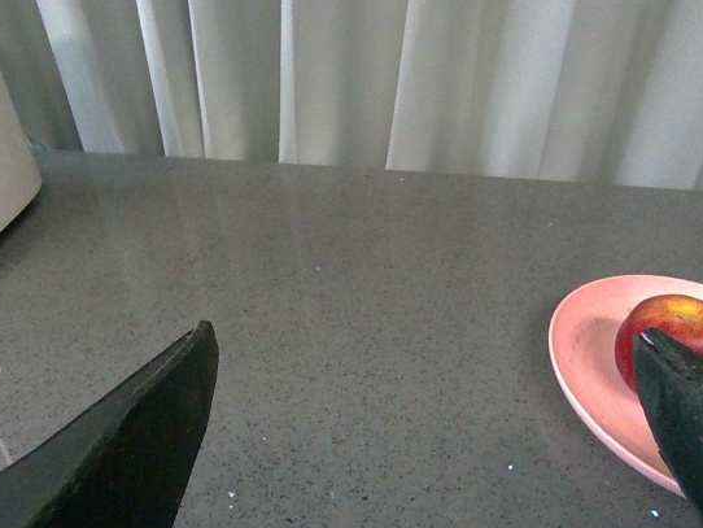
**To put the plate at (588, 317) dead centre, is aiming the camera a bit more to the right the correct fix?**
yes

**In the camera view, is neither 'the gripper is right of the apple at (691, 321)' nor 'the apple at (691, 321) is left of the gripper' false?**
no

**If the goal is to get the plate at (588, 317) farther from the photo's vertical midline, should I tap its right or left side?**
left

